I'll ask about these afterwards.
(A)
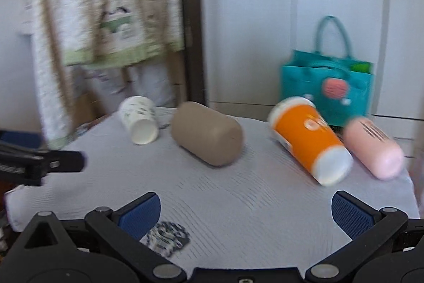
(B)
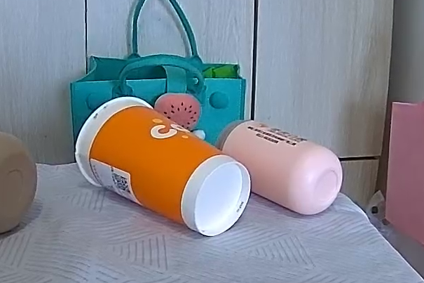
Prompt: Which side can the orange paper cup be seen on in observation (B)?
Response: left

